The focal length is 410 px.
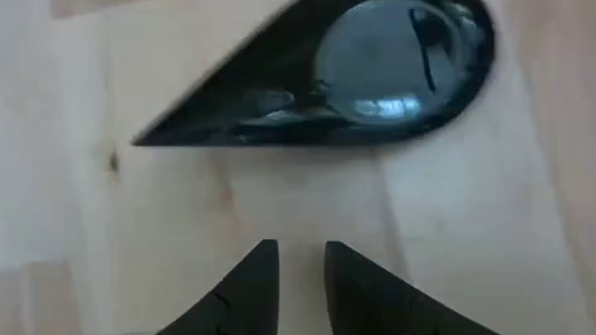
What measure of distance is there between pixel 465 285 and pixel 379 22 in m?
0.08

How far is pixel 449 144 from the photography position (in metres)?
0.12

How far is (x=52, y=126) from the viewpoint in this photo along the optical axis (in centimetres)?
12.6

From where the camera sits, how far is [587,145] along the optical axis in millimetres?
120

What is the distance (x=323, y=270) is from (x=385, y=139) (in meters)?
0.04

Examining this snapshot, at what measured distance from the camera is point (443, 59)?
4.45 inches

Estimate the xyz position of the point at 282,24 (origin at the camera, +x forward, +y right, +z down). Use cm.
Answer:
(11.4, -0.5, -3.9)

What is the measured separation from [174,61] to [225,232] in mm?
56

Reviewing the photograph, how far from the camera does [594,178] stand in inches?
4.66

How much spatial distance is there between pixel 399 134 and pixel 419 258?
0.04 m

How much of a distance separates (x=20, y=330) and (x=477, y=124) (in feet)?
0.50

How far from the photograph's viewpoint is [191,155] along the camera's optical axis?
12.3 cm

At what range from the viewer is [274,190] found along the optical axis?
12.1 cm

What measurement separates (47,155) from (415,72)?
0.11m

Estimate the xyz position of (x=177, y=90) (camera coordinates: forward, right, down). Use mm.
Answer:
(126, -38, -24)

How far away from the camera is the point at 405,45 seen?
0.370ft

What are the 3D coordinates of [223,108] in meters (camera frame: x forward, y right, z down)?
(0.107, -0.020, -0.015)

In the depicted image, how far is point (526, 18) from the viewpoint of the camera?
4.91 inches
